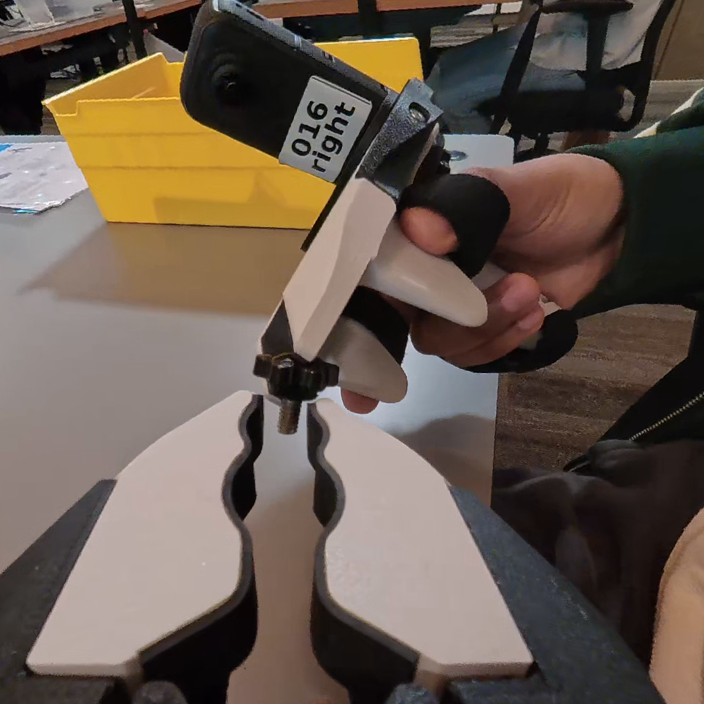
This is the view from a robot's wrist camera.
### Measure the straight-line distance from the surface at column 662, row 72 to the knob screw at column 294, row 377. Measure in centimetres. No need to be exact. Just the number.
458

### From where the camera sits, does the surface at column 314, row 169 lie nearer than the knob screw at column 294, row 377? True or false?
False

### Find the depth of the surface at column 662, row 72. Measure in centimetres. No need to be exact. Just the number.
387

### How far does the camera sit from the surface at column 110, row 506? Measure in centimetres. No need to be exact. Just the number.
8

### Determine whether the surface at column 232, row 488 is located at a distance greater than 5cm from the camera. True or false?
True

